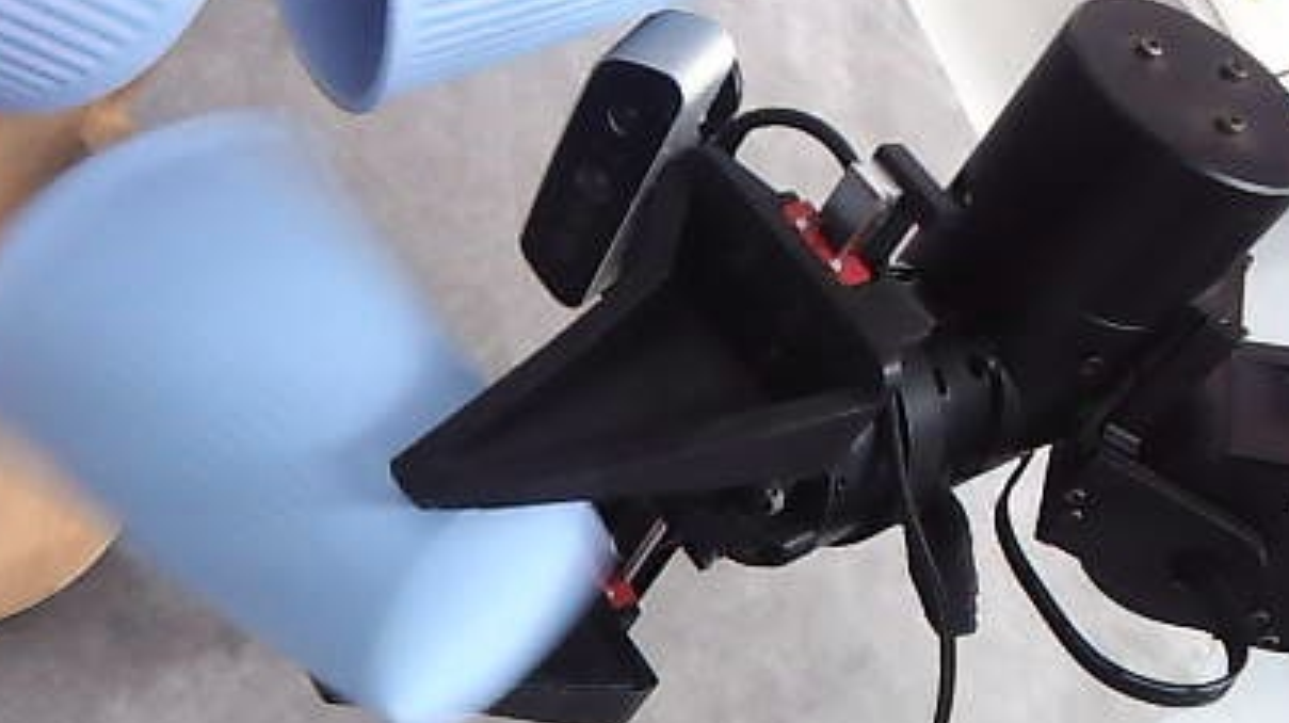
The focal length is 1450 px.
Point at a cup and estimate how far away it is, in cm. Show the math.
Pixel: (193, 331)
Opposite edges: (55, 186), (532, 663)
Size in the image = sqrt((532 - 55)^2 + (663 - 186)^2) = 675 px
Real size ≈ 12.0 cm
Depth = focal length * real size / size in the image = 1450 * 12.0 / 675 = 25.8 cm
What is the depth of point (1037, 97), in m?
0.271
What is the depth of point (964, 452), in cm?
29.4
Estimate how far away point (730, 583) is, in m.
0.605
